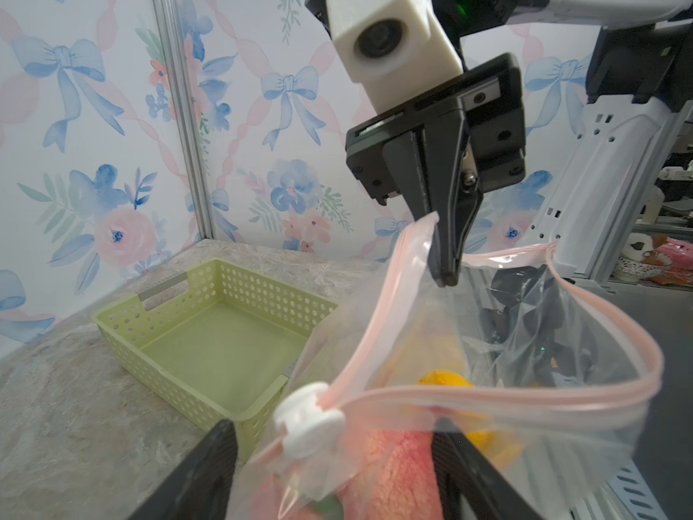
Must the end effector translate rightward to align with the pale green perforated plastic basket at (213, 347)? Yes or no? No.
How far must you still advance to be level with the pale green perforated plastic basket? In inches, please. Number only. 11.6
